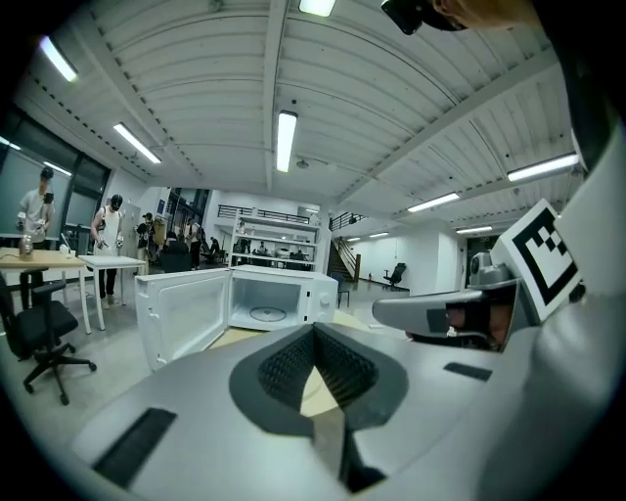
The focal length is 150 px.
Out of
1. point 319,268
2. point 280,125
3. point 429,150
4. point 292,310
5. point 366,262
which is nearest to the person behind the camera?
point 292,310

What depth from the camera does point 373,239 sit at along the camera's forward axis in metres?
5.534

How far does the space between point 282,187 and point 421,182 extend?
331.8cm

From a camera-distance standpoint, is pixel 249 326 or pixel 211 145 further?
pixel 211 145

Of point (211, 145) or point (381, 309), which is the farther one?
point (211, 145)

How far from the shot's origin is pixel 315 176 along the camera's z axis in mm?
3077

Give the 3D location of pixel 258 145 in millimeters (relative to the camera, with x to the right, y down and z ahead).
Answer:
(-908, -1815, 2130)

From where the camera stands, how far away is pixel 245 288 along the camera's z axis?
763 millimetres

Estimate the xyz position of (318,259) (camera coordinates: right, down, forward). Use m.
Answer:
(0.170, 0.227, 3.770)

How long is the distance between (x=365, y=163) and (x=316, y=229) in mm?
1828

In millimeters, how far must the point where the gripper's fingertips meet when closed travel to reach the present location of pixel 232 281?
548

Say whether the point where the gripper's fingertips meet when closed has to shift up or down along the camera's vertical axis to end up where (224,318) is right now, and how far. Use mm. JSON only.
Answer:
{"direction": "down", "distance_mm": 210}

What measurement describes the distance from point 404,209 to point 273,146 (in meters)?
4.052

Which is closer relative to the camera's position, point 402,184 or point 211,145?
point 211,145

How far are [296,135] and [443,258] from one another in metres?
5.293

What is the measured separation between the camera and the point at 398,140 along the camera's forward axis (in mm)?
1685

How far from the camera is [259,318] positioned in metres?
0.598

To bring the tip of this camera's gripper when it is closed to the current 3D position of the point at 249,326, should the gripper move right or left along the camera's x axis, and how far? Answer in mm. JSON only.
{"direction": "left", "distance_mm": 261}

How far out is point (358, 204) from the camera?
4172 mm

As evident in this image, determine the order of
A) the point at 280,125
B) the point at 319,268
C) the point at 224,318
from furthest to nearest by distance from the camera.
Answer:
the point at 319,268 → the point at 280,125 → the point at 224,318

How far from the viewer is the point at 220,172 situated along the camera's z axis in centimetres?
298.8

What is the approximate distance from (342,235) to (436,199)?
332.9 cm

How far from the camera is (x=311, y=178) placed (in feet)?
10.365

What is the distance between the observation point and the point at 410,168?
2234mm

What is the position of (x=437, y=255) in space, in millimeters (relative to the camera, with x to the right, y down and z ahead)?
(3992, 155, 3841)

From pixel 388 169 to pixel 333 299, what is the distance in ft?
8.735

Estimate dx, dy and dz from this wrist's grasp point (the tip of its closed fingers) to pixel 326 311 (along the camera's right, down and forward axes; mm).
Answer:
(49, 186, 445)
